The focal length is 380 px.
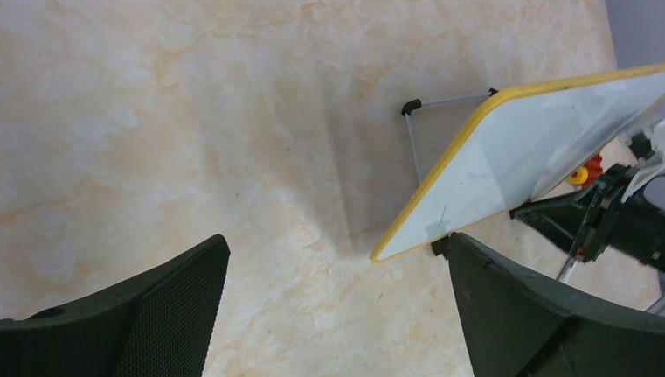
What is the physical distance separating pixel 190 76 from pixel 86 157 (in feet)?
0.337

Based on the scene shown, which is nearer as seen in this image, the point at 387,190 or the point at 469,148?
the point at 469,148

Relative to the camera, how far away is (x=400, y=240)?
12.89 inches

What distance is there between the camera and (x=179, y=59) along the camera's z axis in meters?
0.314

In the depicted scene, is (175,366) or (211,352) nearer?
(175,366)

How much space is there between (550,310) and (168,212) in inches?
11.28

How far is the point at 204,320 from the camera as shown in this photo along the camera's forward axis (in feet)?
0.394

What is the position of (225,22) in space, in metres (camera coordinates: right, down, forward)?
(-0.094, -0.146, 0.334)

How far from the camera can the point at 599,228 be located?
37.3cm

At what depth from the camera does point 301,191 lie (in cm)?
35.6

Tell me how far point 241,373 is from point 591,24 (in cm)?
73.5

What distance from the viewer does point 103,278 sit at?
278mm

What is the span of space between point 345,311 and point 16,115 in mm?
307

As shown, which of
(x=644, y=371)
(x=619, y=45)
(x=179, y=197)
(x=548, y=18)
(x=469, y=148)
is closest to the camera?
(x=644, y=371)

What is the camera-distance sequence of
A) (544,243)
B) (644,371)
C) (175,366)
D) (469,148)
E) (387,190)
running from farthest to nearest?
(544,243) → (387,190) → (469,148) → (175,366) → (644,371)

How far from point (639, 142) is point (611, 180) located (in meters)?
0.045

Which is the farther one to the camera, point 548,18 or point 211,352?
point 548,18

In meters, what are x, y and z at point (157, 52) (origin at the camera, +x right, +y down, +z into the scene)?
(-0.141, -0.110, 0.307)

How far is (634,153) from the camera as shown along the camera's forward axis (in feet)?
1.133

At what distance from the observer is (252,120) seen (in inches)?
13.35

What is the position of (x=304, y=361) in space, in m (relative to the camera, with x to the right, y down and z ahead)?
(-0.026, 0.160, 0.347)

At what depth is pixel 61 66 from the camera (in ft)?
0.905

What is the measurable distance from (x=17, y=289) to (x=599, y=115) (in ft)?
1.532
